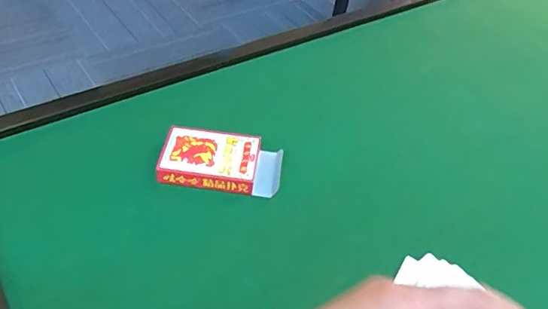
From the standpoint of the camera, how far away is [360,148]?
0.54 metres

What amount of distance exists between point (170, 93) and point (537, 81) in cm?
46.7

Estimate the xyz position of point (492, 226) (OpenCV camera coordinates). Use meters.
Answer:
(0.226, 0.074, 0.493)

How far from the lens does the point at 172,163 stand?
0.44 meters

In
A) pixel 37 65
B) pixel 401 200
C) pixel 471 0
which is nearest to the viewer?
pixel 401 200

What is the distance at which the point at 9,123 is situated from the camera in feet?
1.54

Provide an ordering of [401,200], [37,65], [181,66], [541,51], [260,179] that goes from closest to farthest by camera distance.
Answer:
[260,179] < [401,200] < [181,66] < [541,51] < [37,65]

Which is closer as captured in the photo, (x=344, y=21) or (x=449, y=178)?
(x=449, y=178)

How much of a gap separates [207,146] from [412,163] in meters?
0.23

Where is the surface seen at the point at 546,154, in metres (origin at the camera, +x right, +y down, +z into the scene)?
(0.307, 0.000, 0.537)

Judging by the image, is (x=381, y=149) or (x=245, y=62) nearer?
(x=381, y=149)

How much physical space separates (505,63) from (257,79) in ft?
1.12

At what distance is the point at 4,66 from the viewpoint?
160.7 centimetres

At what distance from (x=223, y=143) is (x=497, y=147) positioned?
317 mm

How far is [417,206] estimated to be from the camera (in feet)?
1.67

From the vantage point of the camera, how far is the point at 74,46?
174.8 centimetres

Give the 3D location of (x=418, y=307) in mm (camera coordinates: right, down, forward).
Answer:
(75, 79, 247)

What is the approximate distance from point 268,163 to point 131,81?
193mm

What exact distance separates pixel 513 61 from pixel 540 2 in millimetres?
214

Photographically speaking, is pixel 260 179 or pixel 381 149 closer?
pixel 260 179

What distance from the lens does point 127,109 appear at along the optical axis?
0.52 metres

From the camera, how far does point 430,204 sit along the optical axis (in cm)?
51.2

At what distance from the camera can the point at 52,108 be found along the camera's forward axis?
49.2 cm
